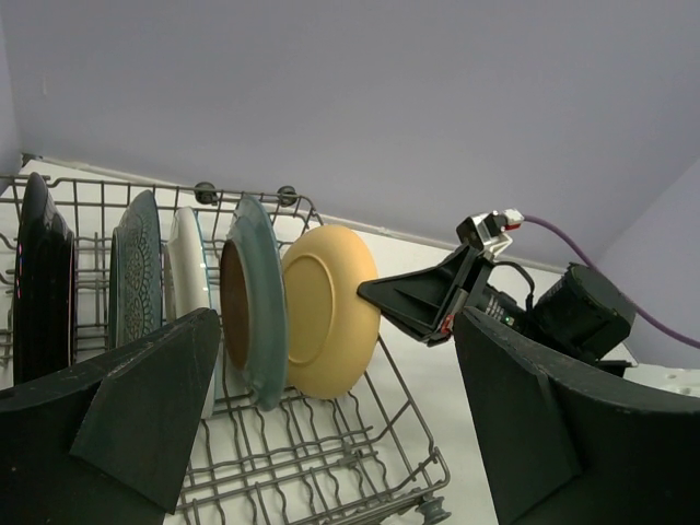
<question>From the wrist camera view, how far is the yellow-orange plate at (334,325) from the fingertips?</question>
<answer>26.2cm.</answer>
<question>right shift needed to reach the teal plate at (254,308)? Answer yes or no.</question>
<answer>No.</answer>
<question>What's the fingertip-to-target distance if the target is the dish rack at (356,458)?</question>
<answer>36.9cm.</answer>
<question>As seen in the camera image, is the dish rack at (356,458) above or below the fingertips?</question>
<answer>Below.</answer>
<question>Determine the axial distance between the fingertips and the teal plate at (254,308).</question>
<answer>12.4cm.</answer>
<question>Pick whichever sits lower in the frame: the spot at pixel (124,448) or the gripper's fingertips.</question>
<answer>The spot at pixel (124,448).</answer>
